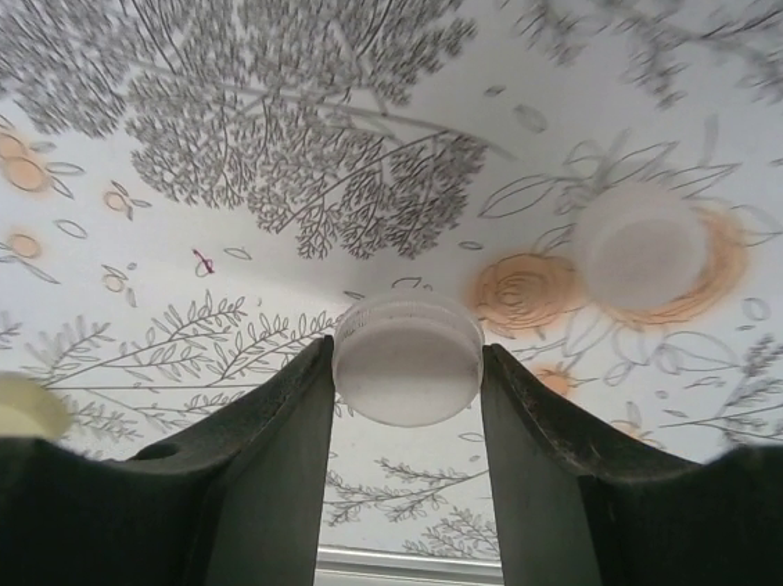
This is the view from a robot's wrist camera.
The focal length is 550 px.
<question>If only the right half of the picture were blacked out, would the pale yellow cap at (10, 407) be mostly blacked out too?</question>
<answer>no</answer>
<question>To slide the white cap at (406, 360) away from the pale yellow cap at (10, 407), which way do I push it, right or left, from the camera's view?</question>
<answer>right</answer>
